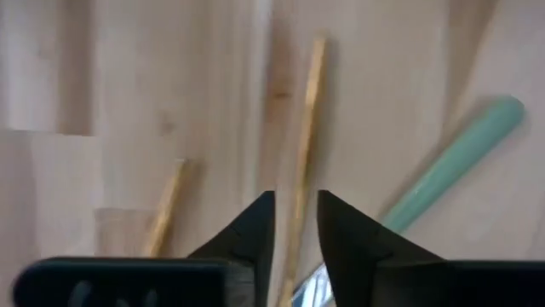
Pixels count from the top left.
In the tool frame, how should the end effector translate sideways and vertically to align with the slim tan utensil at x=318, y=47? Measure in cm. 1.2 right, 5.9 up
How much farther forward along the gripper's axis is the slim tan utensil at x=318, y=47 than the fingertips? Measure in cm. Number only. 5.4
